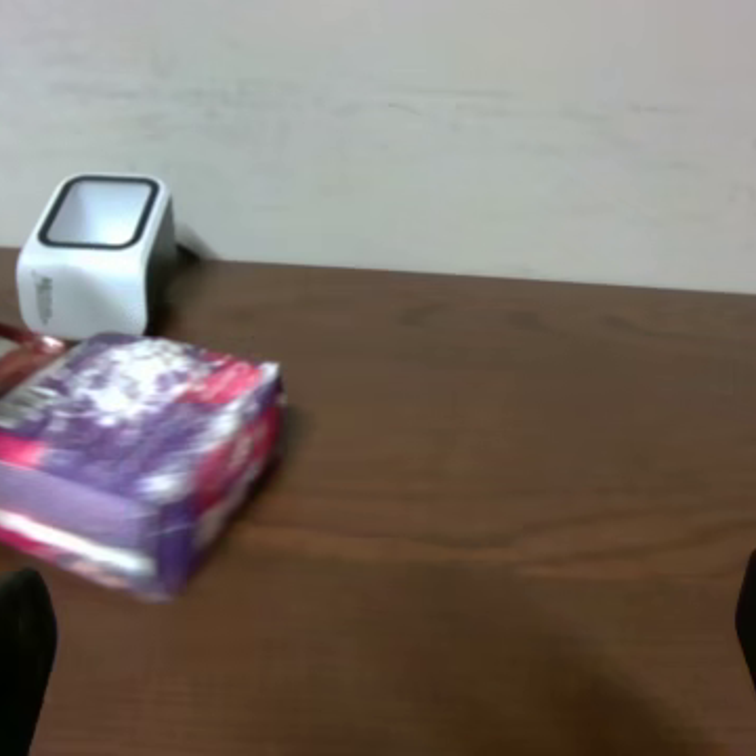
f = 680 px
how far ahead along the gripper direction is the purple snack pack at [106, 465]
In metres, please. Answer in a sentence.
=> Looking down the gripper's axis, the fingertips are behind the purple snack pack at [106, 465] by 0.167m.
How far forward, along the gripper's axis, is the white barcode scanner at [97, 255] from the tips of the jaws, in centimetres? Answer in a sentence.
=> Counting only the direction the gripper points, the white barcode scanner at [97, 255] is ahead of the jaw tips by 37.4cm.
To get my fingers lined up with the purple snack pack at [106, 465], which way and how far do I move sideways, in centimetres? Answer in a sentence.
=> The side offset from the fingertips to the purple snack pack at [106, 465] works out to 11.5cm left.
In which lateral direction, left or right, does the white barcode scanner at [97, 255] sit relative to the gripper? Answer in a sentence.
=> To reach the white barcode scanner at [97, 255], the hand has to go left.
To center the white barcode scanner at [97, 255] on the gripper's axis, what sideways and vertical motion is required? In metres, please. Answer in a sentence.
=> To line the gripper up with the white barcode scanner at [97, 255] in its own frame, it should move 0.193m left and 0.044m down.
